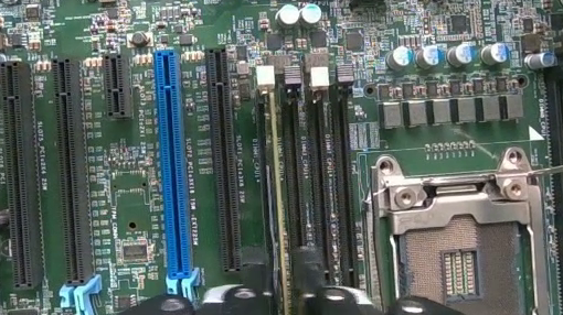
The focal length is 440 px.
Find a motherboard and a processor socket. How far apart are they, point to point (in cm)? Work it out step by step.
Motherboard: at (141, 210), depth: about 18.0 cm
Processor socket: at (457, 254), depth: about 18.1 cm
Difference in the image plane: about 13.3 cm
Depth difference = 18.1 - 18.0 = 0.1 cm
Straight-line distance = sqrt(difference in the image plane^2 + depth difference^2) = sqrt(13.3^2 + 0.1^2) = 13.3 cm
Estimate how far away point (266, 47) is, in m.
0.18
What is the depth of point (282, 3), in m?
0.18
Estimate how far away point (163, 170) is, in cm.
17.1
